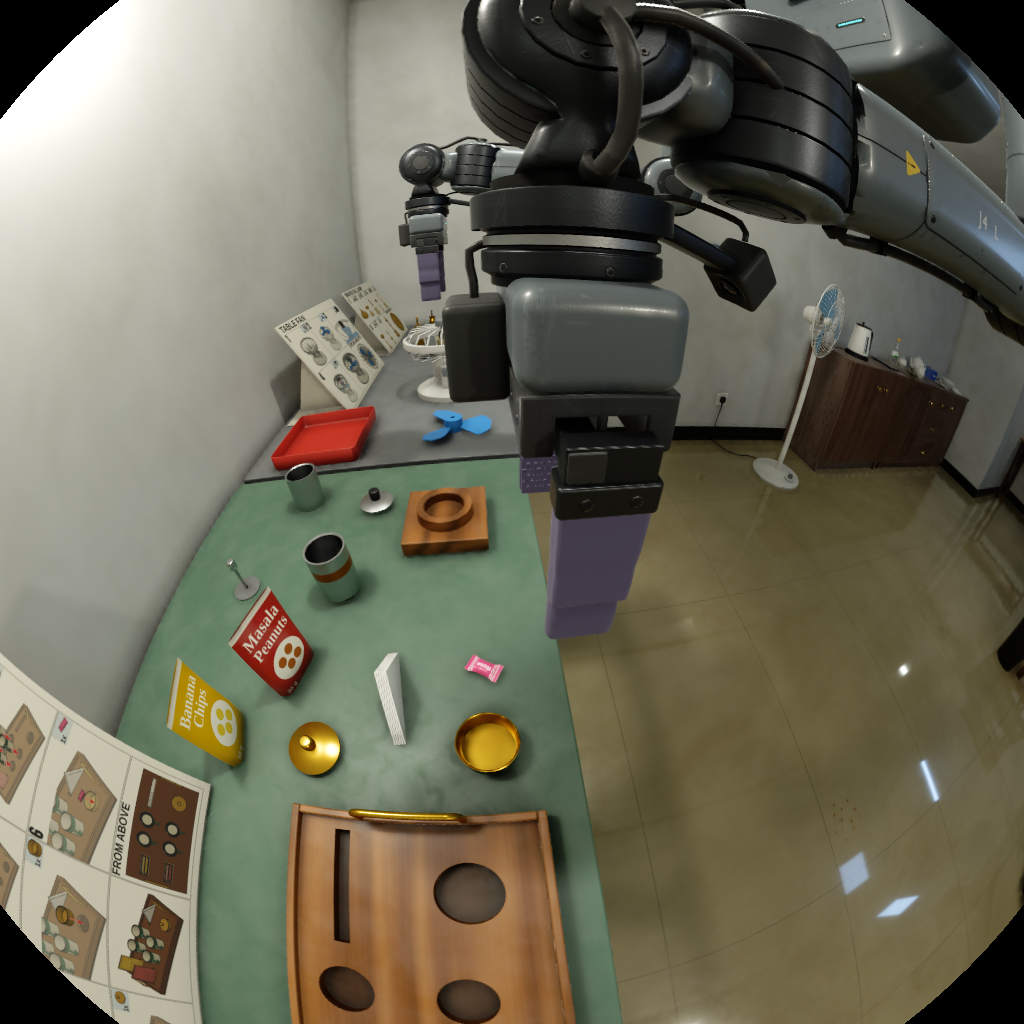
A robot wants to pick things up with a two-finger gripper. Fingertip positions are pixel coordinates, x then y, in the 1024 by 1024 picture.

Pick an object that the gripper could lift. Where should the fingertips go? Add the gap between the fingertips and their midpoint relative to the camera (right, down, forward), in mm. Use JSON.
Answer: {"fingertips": [[288, 500], [326, 485]], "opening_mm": 72, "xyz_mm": [-346, -32, 594]}

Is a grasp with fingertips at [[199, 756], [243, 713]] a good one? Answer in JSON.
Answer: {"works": false, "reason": "misses"}

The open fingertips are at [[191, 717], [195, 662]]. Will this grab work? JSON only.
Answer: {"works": false, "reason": "finger_hits_object"}

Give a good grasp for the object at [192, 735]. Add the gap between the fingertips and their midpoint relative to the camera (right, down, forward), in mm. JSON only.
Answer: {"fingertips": [[190, 746], [196, 668]], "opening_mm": 88, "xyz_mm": [-308, 187, 252]}

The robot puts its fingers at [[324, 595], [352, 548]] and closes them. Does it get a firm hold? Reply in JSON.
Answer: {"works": true}

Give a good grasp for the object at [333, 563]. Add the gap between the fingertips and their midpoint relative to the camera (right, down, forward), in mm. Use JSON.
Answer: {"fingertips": [[312, 586], [358, 561]], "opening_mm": 67, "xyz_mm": [-217, 76, 440]}

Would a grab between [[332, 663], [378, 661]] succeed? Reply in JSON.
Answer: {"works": false, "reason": "misses"}

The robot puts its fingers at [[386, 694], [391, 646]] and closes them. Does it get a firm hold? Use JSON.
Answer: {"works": false, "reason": "finger_hits_object"}

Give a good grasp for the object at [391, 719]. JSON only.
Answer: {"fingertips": [[373, 688], [406, 684]]}

